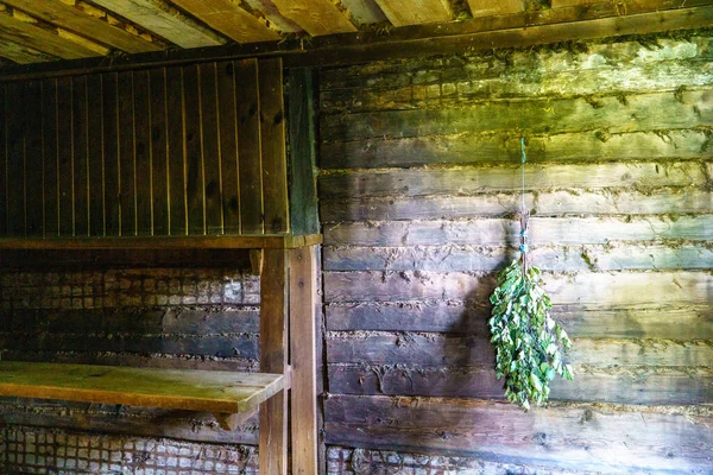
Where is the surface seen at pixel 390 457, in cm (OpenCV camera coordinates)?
(18, 115, 299)

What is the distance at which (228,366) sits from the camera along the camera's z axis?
3.19 m

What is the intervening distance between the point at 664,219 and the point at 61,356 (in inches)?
135

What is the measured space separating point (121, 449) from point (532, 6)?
10.8ft

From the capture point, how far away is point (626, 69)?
8.84 ft

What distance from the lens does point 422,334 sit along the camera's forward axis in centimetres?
294

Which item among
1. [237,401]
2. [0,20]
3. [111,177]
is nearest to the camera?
[237,401]

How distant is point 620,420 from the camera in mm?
2725

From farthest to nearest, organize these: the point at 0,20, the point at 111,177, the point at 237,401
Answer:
the point at 111,177, the point at 0,20, the point at 237,401

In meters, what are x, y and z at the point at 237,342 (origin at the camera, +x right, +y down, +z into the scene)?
(-0.66, 0.58, 3.19)

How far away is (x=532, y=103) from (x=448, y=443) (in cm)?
175

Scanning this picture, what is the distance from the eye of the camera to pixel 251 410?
94.7 inches

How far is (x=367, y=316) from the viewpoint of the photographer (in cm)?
300

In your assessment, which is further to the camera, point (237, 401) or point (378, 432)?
point (378, 432)

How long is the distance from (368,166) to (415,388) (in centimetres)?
117

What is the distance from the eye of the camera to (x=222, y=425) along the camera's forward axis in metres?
2.30

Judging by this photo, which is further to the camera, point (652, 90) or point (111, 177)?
point (111, 177)

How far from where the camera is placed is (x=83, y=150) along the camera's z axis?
10.8 ft

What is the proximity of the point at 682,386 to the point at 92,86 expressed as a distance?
136 inches

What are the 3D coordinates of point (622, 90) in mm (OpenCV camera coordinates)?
(1251, -692, 2703)

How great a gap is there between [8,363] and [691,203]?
11.4 ft

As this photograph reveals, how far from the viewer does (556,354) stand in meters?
2.56
